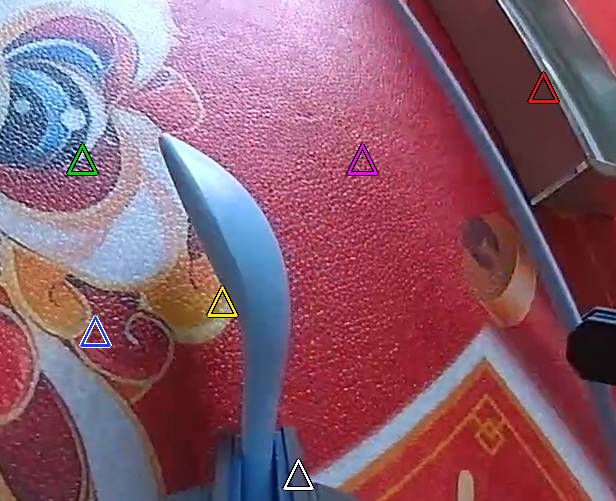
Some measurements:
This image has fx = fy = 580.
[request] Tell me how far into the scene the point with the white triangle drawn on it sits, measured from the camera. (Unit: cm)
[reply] Around 10.0 centimetres.
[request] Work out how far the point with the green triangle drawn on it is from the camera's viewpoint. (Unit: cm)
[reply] Maybe 15.3 centimetres.
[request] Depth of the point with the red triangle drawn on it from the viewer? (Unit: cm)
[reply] Around 22.9 centimetres.
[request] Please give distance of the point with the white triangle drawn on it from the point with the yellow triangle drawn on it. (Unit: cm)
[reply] Roughly 6.4 centimetres in a straight line.
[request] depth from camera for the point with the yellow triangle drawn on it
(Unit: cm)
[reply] Looks like 15.3 centimetres.
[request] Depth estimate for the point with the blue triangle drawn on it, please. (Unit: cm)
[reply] About 13.3 centimetres from the camera.
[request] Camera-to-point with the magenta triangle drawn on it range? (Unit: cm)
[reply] The camera is 20.5 centimetres from the point with the magenta triangle drawn on it.
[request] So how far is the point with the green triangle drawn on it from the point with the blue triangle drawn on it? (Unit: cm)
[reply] 5.1 centimetres
